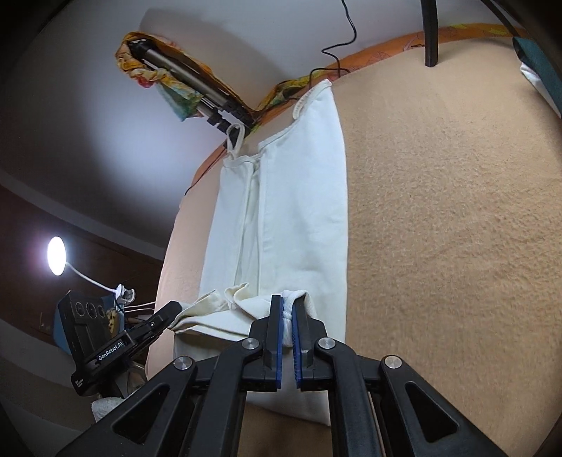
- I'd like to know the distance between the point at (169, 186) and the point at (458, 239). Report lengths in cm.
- 84.1 centimetres
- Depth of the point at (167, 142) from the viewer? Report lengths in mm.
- 490 millimetres
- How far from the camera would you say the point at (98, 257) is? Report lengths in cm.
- 118.9 centimetres
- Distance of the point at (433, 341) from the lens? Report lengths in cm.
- 8.3 centimetres
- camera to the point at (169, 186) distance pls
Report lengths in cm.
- 71.2 centimetres
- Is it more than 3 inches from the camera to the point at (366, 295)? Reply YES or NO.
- YES
